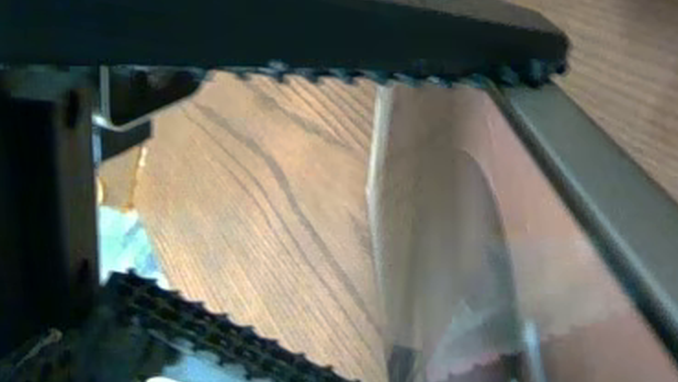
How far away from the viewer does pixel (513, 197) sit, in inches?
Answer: 2.5 in
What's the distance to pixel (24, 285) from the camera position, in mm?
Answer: 104 mm
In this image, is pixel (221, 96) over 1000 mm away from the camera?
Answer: no
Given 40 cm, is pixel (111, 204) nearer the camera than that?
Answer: no
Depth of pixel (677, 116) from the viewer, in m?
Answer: 0.214 m
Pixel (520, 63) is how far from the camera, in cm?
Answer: 7.0 cm
